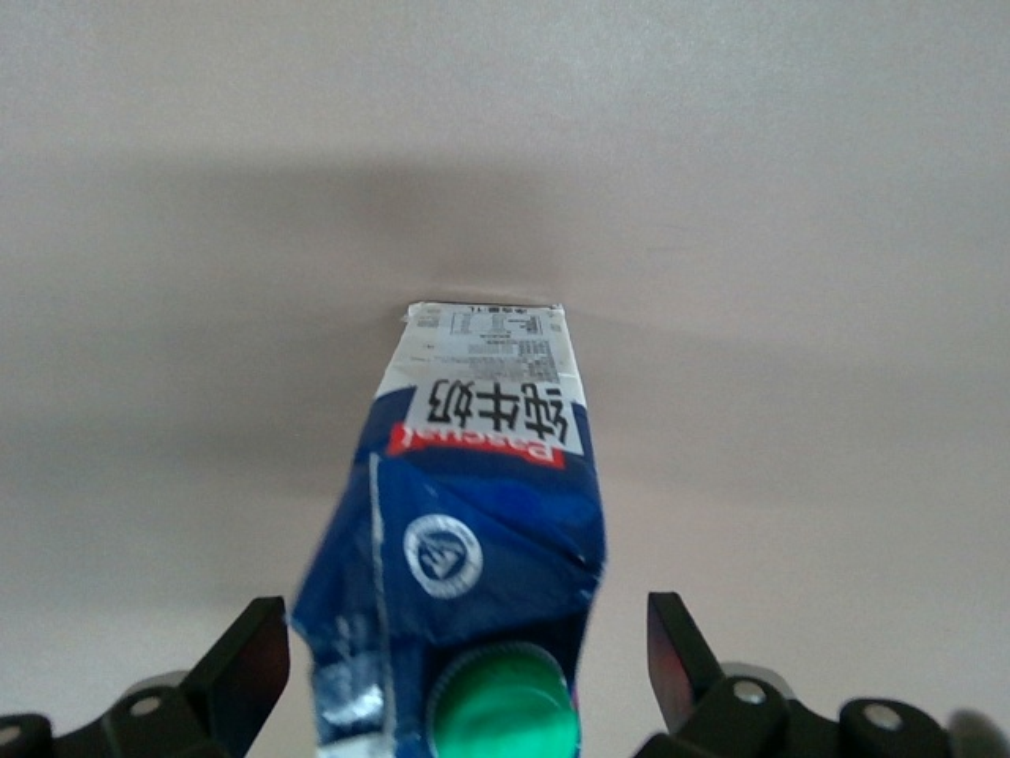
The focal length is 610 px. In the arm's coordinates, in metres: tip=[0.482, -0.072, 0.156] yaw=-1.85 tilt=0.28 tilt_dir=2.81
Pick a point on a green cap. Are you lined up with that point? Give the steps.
Green cap: at (501, 711)
Where the gripper would land: (468, 603)
Gap right in the picture ≈ 0.010 m
Gap up in the picture ≈ 0.009 m (as if seen from straight overhead; perspective puts the point's pixel below the landing spot)
Picture right, in the arm's axes = (cos(yaw), sin(yaw)) = (cos(-1.85), sin(-1.85)) = (-0.276, -0.961)
Picture up, in the arm's axes = (-sin(yaw), cos(yaw)) = (0.961, -0.276)
Move = gap right × picture right + gap up × picture up = 0.010 × (-0.276, -0.961) + 0.009 × (0.961, -0.276) = (0.006, -0.012) m
Goal = tip + move = (0.482, -0.072) + (0.006, -0.012) = (0.488, -0.084) m
Length of the move = √(0.006² + (-0.012)²) = 0.013 m
Lined up (within 0.02 m)? 0.013 < 0.02, so yes
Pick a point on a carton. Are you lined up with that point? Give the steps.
Carton: at (482, 491)
Where the gripper would land: (468, 603)
Gap right in the picture ≈ 0.005 m
Gap up in the picture ≈ 0.039 m
Picture right, in the arm's axes = (cos(yaw), sin(yaw)) = (cos(-1.85), sin(-1.85)) = (-0.276, -0.961)
Picture up, in the arm's axes = (-sin(yaw), cos(yaw)) = (0.961, -0.276)
Move = gap right × picture right + gap up × picture up = 0.005 × (-0.276, -0.961) + 0.039 × (0.961, -0.276) = (0.036, -0.016) m
Goal = tip + move = (0.482, -0.072) + (0.036, -0.016) = (0.518, -0.088) m
Length of the move = √(0.036² + (-0.016)²) = 0.039 m
Lined up (within 0.02 m)? 0.039 ≥ 0.02, so no
